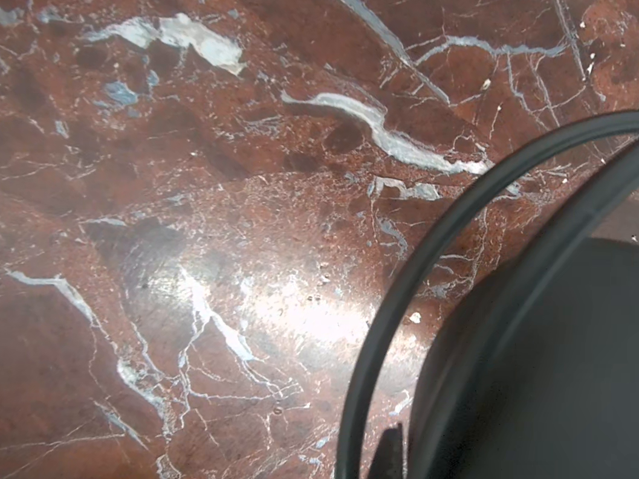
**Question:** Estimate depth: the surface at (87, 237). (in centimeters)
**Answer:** Around 20.1 centimeters.

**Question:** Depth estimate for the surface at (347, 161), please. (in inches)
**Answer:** Around 7.6 inches.

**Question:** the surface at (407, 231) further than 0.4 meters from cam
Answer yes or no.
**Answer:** No.

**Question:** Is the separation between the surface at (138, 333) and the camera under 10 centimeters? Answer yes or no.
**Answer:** No.

